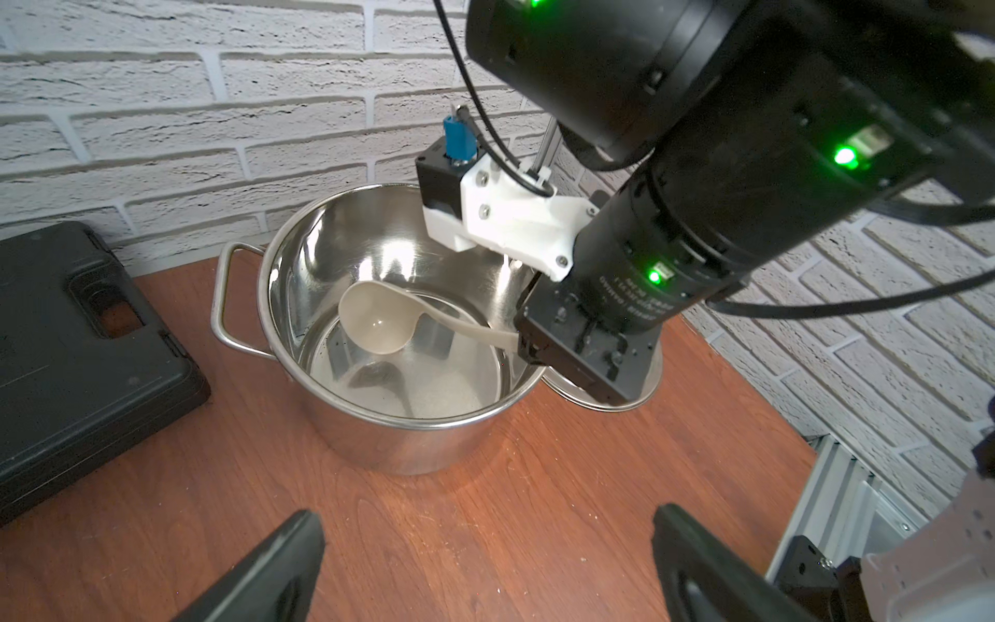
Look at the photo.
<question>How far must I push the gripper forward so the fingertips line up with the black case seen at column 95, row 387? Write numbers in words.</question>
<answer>Eighteen centimetres.</answer>
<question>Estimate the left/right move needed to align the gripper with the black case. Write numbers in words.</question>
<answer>Thirty-three centimetres left.</answer>
